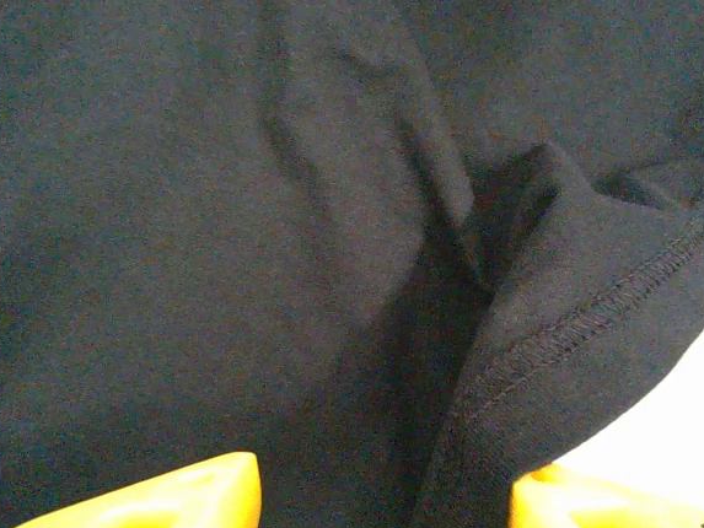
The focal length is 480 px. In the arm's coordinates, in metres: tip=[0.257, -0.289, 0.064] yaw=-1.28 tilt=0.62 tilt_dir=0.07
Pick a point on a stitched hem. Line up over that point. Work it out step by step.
Stitched hem: at (571, 332)
Going straight down, the gripper lands at: (348, 447)
Offset right in the picture: about 0.036 m
Offset up in the picture: about 0.028 m
Picture right, in the arm's axes = (cos(yaw), sin(yaw)) = (cos(-1.28), sin(-1.28)) = (0.287, -0.958)
Picture up, in the arm's axes = (-sin(yaw), cos(yaw)) = (0.958, 0.287)
Move = offset right * picture right + offset up * picture up = 0.036 * (0.287, -0.958) + 0.028 * (0.958, 0.287) = (0.037, -0.026) m
Target = tip + move = (0.257, -0.289) + (0.037, -0.026) = (0.294, -0.315) m
Distance to move = sqrt(0.037^2 + (-0.026)^2) = 0.045 m
Already lined up (within 0.02 m)? 0.045 >= 0.02, so no
